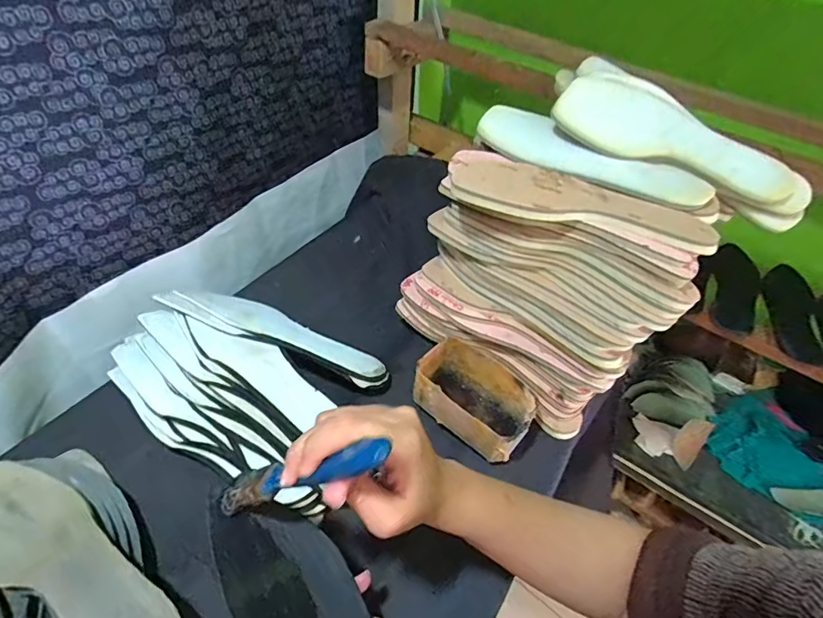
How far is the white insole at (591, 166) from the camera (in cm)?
49.6
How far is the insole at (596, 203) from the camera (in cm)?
42.9
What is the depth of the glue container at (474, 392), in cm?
50.4
